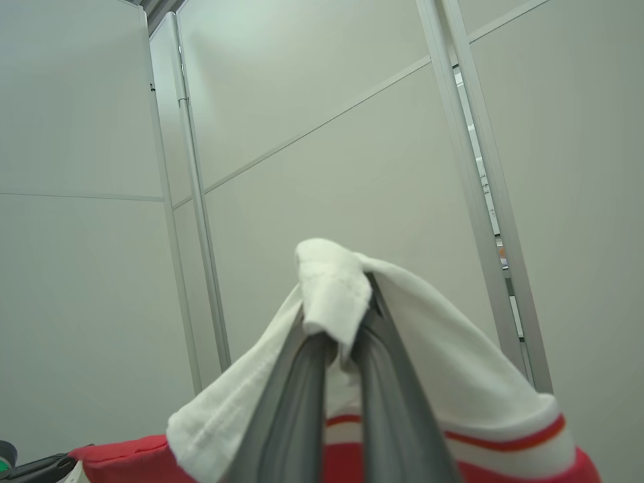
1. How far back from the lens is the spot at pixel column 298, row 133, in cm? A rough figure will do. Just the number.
90
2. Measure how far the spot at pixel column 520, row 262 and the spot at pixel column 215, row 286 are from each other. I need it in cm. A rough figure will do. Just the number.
92
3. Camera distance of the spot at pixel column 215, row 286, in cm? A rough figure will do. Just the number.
114
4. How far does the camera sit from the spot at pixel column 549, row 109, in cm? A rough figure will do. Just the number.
56
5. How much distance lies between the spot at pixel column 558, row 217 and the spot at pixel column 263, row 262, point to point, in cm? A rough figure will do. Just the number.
74
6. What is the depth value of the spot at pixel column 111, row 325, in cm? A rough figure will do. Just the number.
101
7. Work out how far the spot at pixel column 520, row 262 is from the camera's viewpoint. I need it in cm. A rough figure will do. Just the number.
60
